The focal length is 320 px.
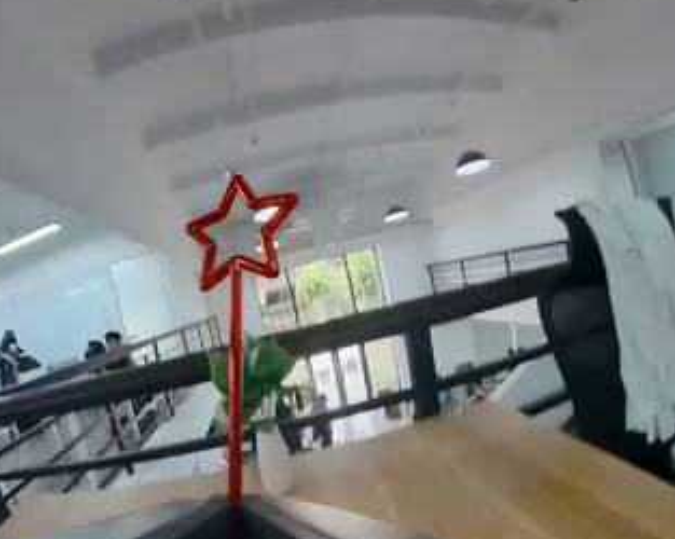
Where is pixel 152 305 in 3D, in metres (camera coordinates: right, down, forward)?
(-3.100, 0.520, 4.891)

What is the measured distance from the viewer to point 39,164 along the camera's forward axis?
4.665ft

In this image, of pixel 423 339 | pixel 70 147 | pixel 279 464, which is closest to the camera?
pixel 279 464

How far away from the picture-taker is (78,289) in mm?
4552

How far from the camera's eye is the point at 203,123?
166.63 inches

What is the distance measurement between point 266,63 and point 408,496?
4310 mm

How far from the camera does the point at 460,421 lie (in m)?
0.700

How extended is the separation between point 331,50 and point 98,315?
209.62 inches

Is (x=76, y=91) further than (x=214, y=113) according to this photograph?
No

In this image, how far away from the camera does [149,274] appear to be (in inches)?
195.45

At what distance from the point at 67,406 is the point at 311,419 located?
670 mm

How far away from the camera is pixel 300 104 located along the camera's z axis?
4544mm

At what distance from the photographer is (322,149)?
6074 mm

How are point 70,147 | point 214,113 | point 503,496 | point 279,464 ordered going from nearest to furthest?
point 503,496 → point 279,464 → point 70,147 → point 214,113

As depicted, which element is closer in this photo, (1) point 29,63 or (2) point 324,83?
(1) point 29,63

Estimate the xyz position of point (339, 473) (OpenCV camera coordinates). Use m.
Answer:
(0.023, 0.382, 0.555)

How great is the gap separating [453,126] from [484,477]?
281.88 inches

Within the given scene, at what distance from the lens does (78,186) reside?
194.2 centimetres

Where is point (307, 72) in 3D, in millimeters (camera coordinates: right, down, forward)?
(-261, -2540, 4078)

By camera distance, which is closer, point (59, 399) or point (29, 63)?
point (59, 399)

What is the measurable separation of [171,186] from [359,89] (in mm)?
3564

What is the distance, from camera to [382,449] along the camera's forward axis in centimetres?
62.8

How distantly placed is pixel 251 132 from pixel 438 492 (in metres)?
5.227
